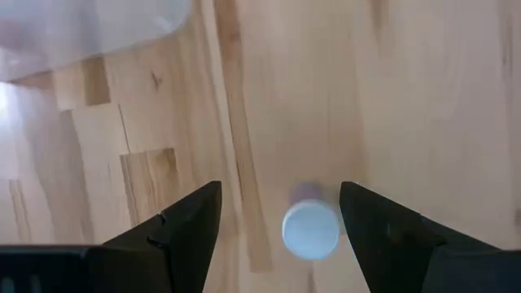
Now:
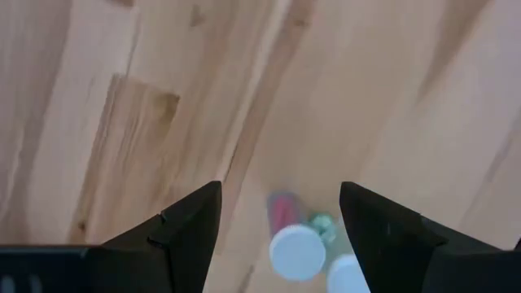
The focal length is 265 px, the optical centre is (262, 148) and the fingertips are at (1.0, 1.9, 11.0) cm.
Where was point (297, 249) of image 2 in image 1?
[308, 225]
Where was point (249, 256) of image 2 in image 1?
[305, 264]
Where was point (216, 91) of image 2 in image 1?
[198, 129]
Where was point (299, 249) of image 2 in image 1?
[309, 224]
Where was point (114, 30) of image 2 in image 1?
[107, 124]
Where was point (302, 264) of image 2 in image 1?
[316, 239]
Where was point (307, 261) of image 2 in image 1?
[321, 236]
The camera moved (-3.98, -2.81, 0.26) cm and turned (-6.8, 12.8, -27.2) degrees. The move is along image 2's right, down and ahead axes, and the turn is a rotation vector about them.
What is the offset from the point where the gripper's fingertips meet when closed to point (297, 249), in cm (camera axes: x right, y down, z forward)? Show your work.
Match in image 1: (308, 225)
Lens distortion: small
Corrected for the turn = (308, 225) rotated by (6.8, -12.8, 27.2) degrees = (218, 191)
Parallax in x = 218 − 297 = -79 px
Pixels from centre = 218 − 262 = -44 px
Depth = (focal length × move right − pixels from centre × move ahead) / parallax = (265 × (-3.98) − (-44) × 0.26) / (-79) = (-1054.7 − (-11.44)) / (-79) = -1043.26 / (-79) = 13.2 cm
Right of the camera = (x − centre x) × depth / focal length = (297 − 262) × 13.2 / 265 = 1.7 cm
Down from the camera = (y − centre y) × depth / focal length = (249 − 148) × 13.2 / 265 = 5.0 cm
Offset = (right, down, depth) − fingertips = (1.7, 5.0, 13.2) − (1.0, 1.9, 11.0) = (0.7, 3.1, 2.2) cm
Between the fingers? no
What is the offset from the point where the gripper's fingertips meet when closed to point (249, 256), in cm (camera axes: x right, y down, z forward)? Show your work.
Match in image 1: (305, 264)
Lens distortion: small
Corrected for the turn = (305, 264) rotated by (6.8, -12.8, 27.2) degrees = (198, 223)
Parallax in x = 198 − 249 = -51 px
Pixels from centre = 198 − 262 = -64 px
Depth = (focal length × move right − pixels from centre × move ahead) / parallax = (265 × (-3.98) − (-64) × 0.26) / (-51) = (-1054.7 − (-16.64)) / (-51) = -1038.06 / (-51) = 20.4 cm
Right of the camera = (x − centre x) × depth / focal length = (249 − 262) × 20.4 / 265 = -1.0 cm
Down from the camera = (y − centre y) × depth / focal length = (256 − 148) × 20.4 / 265 = 8.3 cm
Offset = (right, down, depth) − fingertips = (-1.0, 8.3, 20.4) − (1.0, 1.9, 11.0) = (-2.0, 6.4, 9.4) cm
Between the fingers? no
